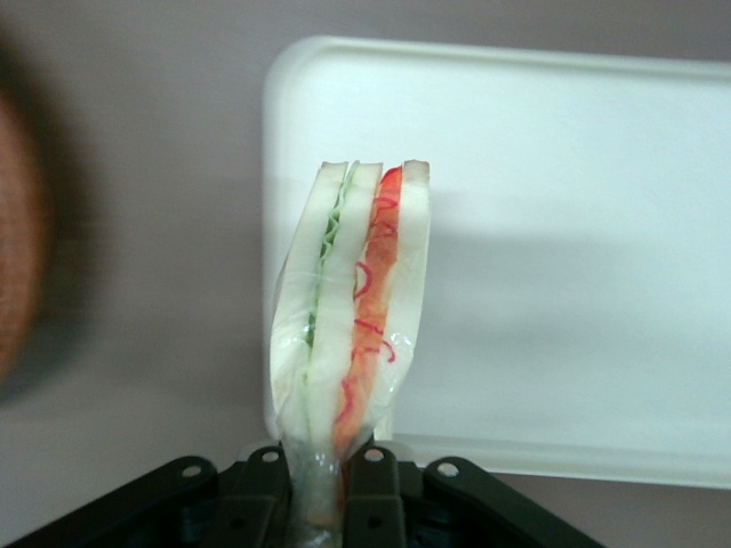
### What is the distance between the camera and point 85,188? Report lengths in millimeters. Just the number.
269

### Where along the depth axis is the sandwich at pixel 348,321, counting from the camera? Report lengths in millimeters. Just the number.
125

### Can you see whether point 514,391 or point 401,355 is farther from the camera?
point 514,391

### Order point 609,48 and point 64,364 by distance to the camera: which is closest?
point 609,48

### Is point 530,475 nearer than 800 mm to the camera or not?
Yes

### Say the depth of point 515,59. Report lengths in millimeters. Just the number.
247

